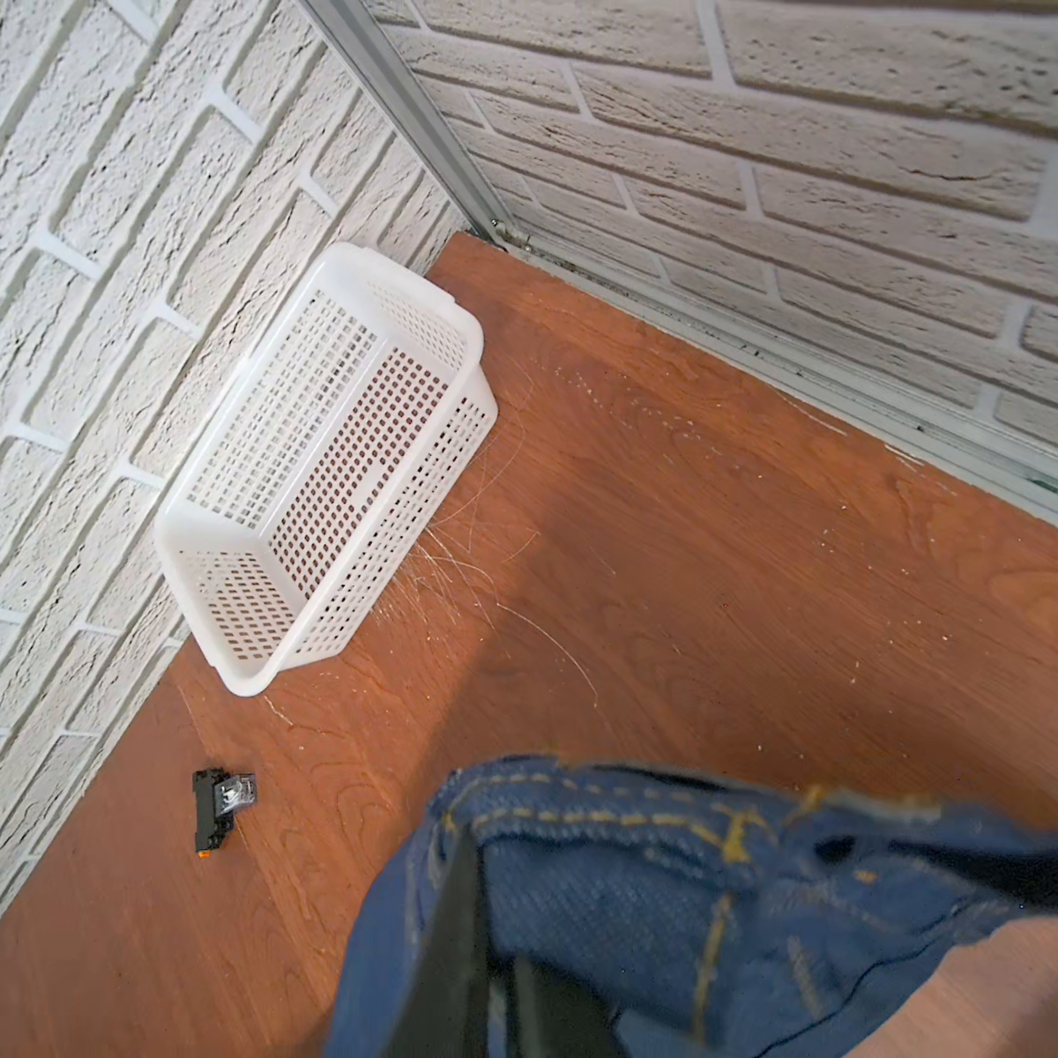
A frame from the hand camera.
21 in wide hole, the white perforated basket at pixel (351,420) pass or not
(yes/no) Yes.
